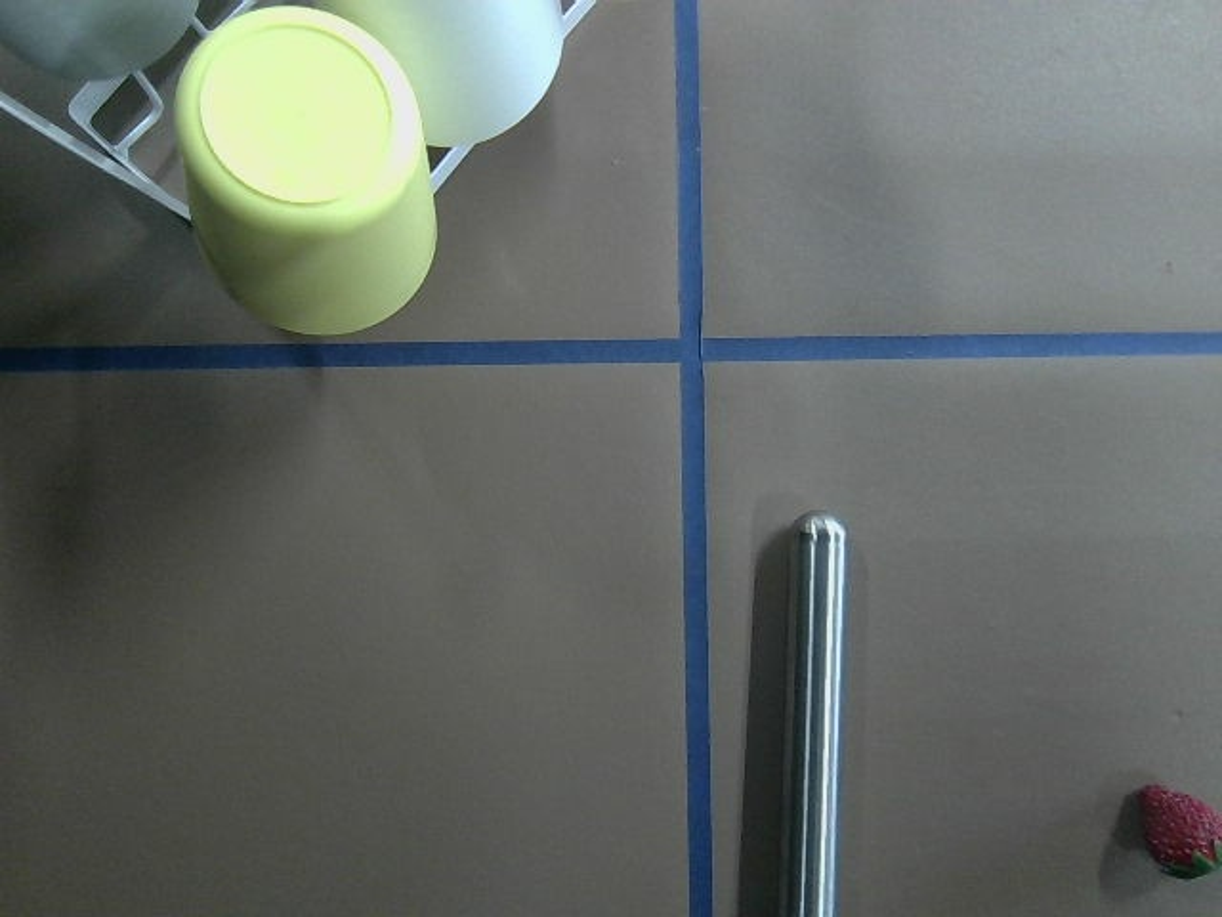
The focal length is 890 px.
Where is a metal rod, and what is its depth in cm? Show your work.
Location: (821, 543)
Edge pixels: (786, 714), (840, 716)
Span in pixels = √((840 − 786)² + (716 − 714)²) = 54 px
Physical span ≈ 2.1 cm
Distance from the camera = focal length × physical span ÷ span in pixels = 890 × 2.1 ÷ 54 = 34.6 cm
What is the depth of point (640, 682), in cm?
36.9
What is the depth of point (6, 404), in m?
0.361
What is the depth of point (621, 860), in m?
0.368
